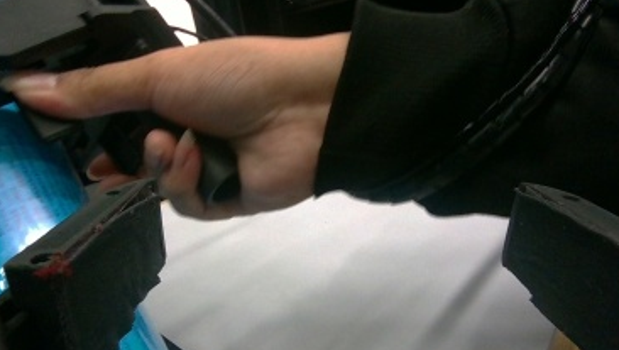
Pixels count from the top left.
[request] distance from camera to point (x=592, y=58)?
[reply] 0.139 m
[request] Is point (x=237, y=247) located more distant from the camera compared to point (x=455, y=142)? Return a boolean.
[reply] true
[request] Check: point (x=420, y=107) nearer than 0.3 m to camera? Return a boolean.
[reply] true
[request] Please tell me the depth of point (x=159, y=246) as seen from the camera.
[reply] 0.092 m
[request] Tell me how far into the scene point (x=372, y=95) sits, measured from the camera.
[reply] 0.145 m
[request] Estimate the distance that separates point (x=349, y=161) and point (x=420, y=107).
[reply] 0.034 m
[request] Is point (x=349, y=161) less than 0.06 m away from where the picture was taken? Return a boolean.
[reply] false
